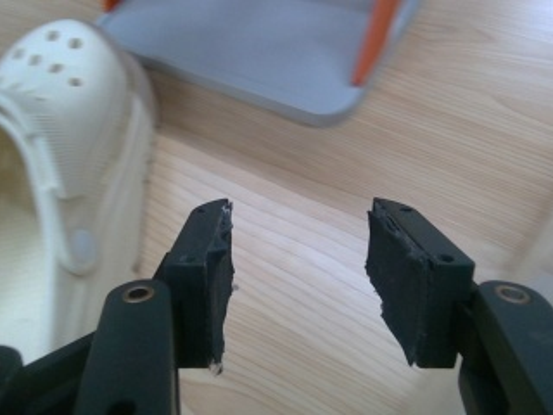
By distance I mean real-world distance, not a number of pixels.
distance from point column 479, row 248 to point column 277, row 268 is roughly 10.4 cm
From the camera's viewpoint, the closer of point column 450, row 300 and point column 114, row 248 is point column 450, row 300.
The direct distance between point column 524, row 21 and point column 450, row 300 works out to 26.9 cm.
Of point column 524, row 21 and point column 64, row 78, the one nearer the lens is point column 64, row 78.
